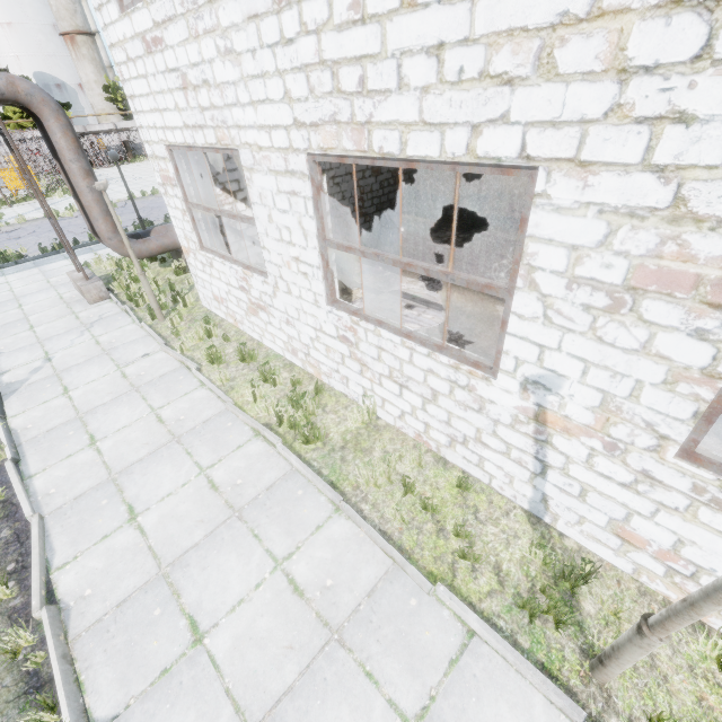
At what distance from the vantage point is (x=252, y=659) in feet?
11.8

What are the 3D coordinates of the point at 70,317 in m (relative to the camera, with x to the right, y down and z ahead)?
(-8.08, -1.21, 10.05)

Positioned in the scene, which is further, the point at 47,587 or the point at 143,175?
the point at 143,175

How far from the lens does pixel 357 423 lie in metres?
6.01

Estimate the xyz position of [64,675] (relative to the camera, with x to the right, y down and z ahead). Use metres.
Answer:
(-2.88, 3.05, 3.51)

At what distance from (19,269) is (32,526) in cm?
1354

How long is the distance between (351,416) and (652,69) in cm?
524

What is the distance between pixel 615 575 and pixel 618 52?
477 centimetres

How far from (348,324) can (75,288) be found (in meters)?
11.0

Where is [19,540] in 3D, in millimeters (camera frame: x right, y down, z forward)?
(-4531, 2389, 4793)

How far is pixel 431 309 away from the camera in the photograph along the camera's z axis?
6.70 metres

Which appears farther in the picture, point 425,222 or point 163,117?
point 425,222

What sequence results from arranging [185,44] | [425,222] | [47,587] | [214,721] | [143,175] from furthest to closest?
1. [143,175]
2. [425,222]
3. [185,44]
4. [47,587]
5. [214,721]

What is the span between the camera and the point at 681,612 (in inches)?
84.3

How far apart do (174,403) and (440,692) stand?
5.95 meters

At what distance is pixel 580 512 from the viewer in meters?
4.05

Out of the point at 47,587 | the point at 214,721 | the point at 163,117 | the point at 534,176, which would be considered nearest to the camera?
the point at 534,176

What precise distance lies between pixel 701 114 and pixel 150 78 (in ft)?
25.7

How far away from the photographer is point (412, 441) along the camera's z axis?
18.7 ft

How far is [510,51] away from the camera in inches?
101

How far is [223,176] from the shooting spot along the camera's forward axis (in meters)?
8.93

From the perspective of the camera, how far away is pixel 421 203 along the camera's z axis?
45.6 feet
